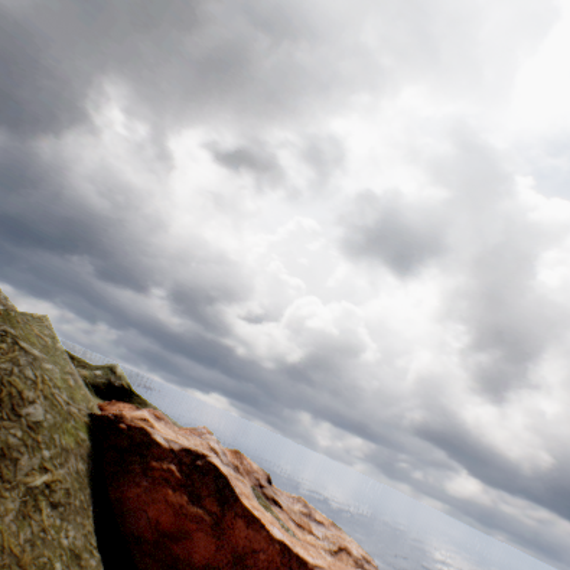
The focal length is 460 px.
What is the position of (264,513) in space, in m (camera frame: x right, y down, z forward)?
(-1.46, 17.73, 38.69)

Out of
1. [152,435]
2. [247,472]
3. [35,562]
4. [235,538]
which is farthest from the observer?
[247,472]

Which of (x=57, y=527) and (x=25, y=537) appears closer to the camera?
(x=25, y=537)

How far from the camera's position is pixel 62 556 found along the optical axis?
88.1 ft

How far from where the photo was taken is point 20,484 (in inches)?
1075

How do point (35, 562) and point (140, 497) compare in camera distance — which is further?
point (140, 497)

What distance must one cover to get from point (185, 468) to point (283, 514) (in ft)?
66.8

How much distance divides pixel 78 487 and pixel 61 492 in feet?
5.60

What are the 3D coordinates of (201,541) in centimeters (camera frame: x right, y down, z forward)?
(-543, 1677, 3286)

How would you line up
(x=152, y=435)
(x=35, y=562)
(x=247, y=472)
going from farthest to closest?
(x=247, y=472) → (x=152, y=435) → (x=35, y=562)

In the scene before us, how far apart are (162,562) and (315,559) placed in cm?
1107

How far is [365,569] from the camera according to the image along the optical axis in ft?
171

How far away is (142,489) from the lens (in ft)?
111

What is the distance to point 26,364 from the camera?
32638 millimetres

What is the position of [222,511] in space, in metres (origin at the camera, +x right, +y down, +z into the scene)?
(-4.17, 15.40, 33.97)

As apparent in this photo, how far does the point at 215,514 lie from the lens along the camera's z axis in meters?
33.8

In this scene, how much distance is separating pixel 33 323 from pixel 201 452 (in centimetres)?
1646

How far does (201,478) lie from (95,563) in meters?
8.22

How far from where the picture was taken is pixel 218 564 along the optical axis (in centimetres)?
3203

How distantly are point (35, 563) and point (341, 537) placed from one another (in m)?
38.7

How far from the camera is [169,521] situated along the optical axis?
33125 mm

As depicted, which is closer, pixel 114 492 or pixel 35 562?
pixel 35 562

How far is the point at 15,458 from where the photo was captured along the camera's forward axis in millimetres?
27865
